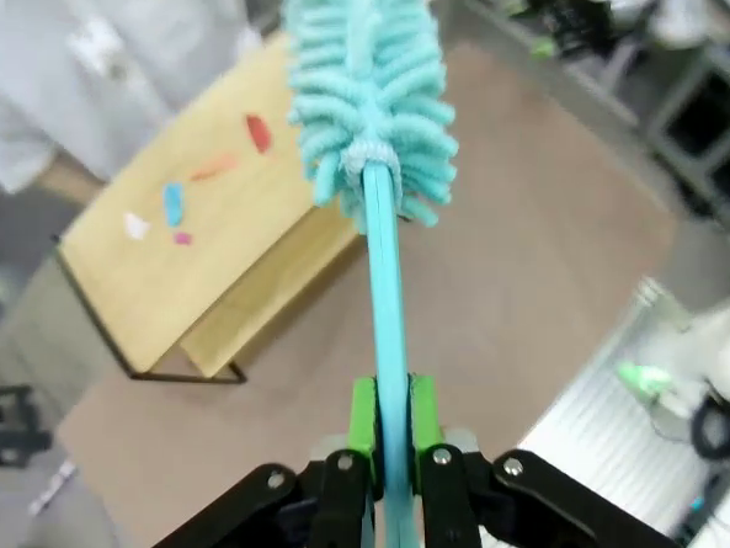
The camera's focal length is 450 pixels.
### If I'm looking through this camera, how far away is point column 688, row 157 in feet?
5.0

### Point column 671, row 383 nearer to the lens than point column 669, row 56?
Yes.

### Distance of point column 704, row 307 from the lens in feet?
5.0

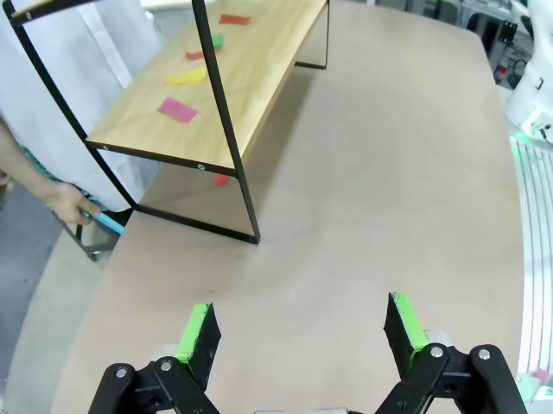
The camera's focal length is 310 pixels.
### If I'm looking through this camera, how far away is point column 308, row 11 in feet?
1.4

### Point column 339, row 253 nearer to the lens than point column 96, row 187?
Yes.

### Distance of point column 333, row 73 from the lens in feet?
1.9

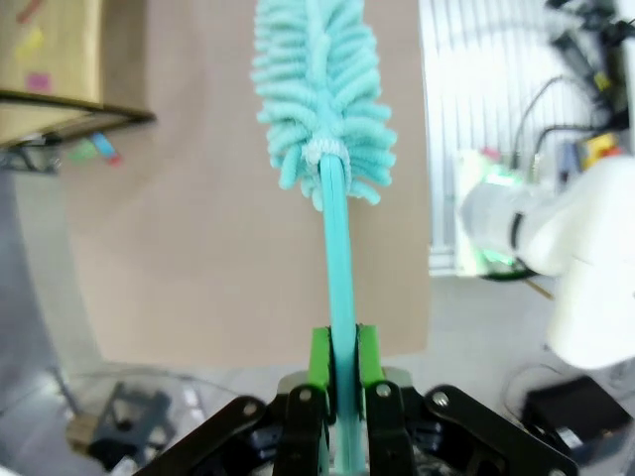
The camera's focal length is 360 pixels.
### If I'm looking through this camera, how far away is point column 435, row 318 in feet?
4.9

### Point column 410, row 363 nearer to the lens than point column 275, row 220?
No.

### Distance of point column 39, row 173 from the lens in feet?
4.3

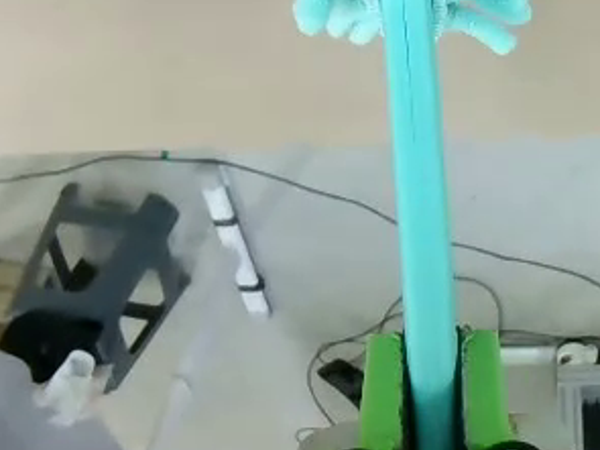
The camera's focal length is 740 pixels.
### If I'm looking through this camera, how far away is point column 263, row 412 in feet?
7.8

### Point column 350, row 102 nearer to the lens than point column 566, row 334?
Yes.

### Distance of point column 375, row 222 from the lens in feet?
5.7

